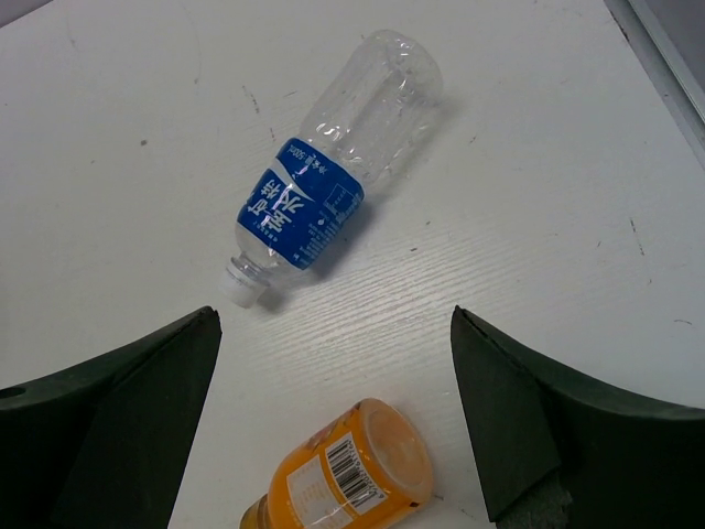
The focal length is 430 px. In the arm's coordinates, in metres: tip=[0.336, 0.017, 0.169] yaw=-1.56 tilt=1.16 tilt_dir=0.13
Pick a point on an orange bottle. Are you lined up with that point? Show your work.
Orange bottle: pixel (360, 474)
Where the gripper would land if lowered vertically: (402, 351)
Gap right in the image ≈ -0.011 m
Gap up in the image ≈ -0.066 m
Image right, in the arm's axes = (cos(yaw), sin(yaw)) = (cos(-1.56), sin(-1.56)) = (0.011, -1.000)
Image up, in the arm's axes = (-sin(yaw), cos(yaw)) = (1.000, 0.011)
Move = gap right × image right + gap up × image up = -0.011 × (0.011, -1.000) + (-0.066) × (1.000, 0.011) = (-0.066, 0.010) m
Goal = tip + move = (0.336, 0.017) + (-0.066, 0.010) = (0.270, 0.027) m
Length of the move = √((-0.066)² + 0.010²) = 0.067 m
Lined up (within 0.02 m)? 0.067 ≥ 0.02, so no
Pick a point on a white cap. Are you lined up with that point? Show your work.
White cap: pixel (243, 291)
Where the gripper would land if lowered vertically: (402, 351)
Gap right in the image ≈ -0.099 m
Gap up in the image ≈ 0.037 m
Image right, in the arm's axes = (cos(yaw), sin(yaw)) = (cos(-1.56), sin(-1.56)) = (0.011, -1.000)
Image up, in the arm's axes = (-sin(yaw), cos(yaw)) = (1.000, 0.011)
Move = gap right × image right + gap up × image up = -0.099 × (0.011, -1.000) + 0.037 × (1.000, 0.011) = (0.036, 0.099) m
Goal = tip + move = (0.336, 0.017) + (0.036, 0.099) = (0.372, 0.116) m
Length of the move = √(0.036² + 0.099²) = 0.105 m
Lined up (within 0.02 m)? 0.105 ≥ 0.02, so no
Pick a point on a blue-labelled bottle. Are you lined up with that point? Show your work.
Blue-labelled bottle: pixel (364, 126)
Where the gripper would land if lowered vertically: (402, 351)
Gap right in the image ≈ -0.016 m
Gap up in the image ≈ 0.149 m
Image right, in the arm's axes = (cos(yaw), sin(yaw)) = (cos(-1.56), sin(-1.56)) = (0.011, -1.000)
Image up, in the arm's axes = (-sin(yaw), cos(yaw)) = (1.000, 0.011)
Move = gap right × image right + gap up × image up = -0.016 × (0.011, -1.000) + 0.149 × (1.000, 0.011) = (0.149, 0.018) m
Goal = tip + move = (0.336, 0.017) + (0.149, 0.018) = (0.485, 0.035) m
Length of the move = √(0.149² + 0.018²) = 0.150 m
Lined up (within 0.02 m)? 0.150 ≥ 0.02, so no
